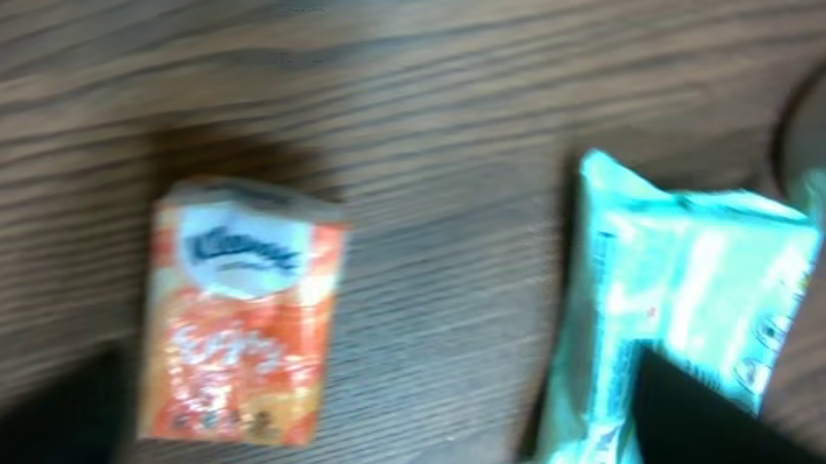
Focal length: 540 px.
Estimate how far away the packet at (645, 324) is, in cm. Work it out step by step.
Physical size ≈ 6.9 cm
Edge pixels: (566, 312), (781, 345)
Apparent size = √((781 − 566)² + (345 − 312)²) = 218 px
Depth = focal length × physical size / apparent size = 540 × 6.9 / 218 = 17.1 cm
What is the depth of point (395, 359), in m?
0.191
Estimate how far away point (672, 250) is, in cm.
16.3
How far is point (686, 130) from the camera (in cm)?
18.1
